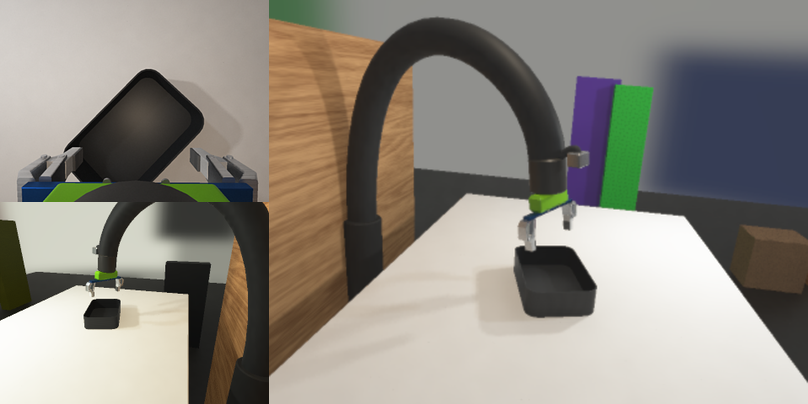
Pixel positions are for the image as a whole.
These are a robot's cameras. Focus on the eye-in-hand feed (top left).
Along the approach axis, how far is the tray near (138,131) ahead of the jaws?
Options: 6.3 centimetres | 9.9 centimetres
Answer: 9.9 centimetres
